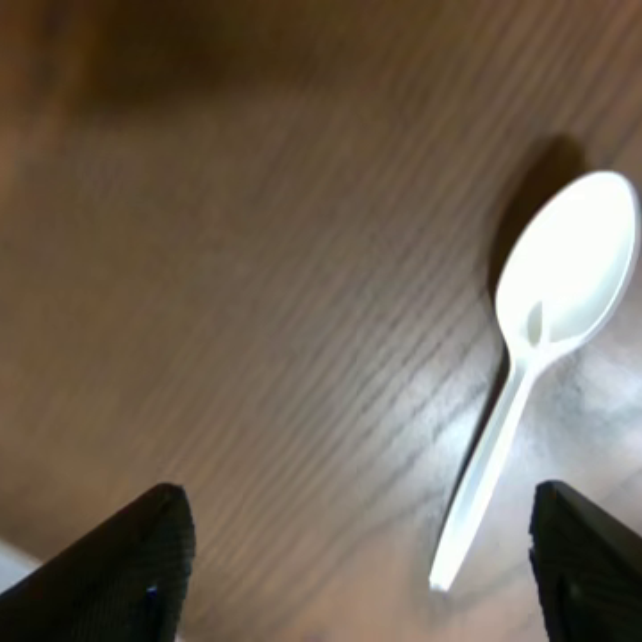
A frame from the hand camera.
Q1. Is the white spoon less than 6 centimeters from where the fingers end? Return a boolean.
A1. False

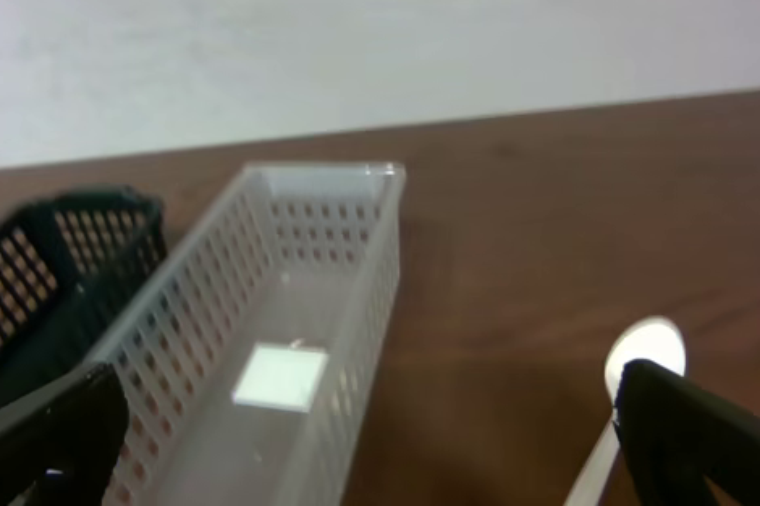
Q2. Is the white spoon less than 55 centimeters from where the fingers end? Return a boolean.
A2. True

